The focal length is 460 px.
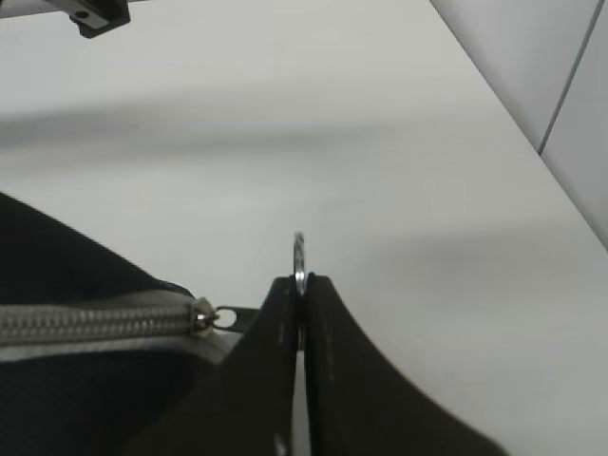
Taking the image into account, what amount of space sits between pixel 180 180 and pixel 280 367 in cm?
36.2

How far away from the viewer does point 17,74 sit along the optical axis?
0.572 m

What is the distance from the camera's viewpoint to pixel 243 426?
61mm

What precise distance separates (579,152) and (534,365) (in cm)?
17.9

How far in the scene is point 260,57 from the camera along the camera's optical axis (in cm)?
56.8

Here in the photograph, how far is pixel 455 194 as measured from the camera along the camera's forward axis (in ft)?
1.262

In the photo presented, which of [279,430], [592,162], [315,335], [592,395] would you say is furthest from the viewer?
[592,162]

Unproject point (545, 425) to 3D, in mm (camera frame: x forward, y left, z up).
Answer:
(254, -130, -116)

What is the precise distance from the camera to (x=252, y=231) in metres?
0.370

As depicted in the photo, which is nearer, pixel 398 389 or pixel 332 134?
pixel 398 389

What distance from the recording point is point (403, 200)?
1.257 feet

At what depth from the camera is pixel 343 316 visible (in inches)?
3.74

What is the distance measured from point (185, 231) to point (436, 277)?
0.643ft

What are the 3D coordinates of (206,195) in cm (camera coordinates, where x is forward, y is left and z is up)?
(40.3, 8.6, 1.3)

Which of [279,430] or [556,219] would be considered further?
[556,219]

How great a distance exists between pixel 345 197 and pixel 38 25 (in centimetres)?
56.6

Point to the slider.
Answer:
(204, 314)

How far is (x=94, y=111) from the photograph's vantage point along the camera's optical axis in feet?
1.655
